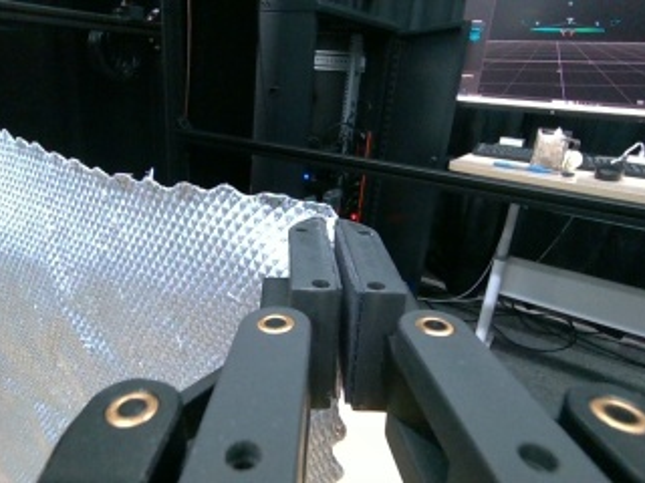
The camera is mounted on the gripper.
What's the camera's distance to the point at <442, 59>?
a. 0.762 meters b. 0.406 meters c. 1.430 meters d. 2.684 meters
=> c.
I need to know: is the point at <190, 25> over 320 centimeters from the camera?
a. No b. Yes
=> a.
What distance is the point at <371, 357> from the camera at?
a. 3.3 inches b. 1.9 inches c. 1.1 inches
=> a.
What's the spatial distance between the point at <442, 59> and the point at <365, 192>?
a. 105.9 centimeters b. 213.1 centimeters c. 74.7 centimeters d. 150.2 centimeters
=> c.
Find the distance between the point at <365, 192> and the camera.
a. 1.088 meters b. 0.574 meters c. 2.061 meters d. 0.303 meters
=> c.
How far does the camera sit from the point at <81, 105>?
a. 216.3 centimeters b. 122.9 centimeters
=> b.
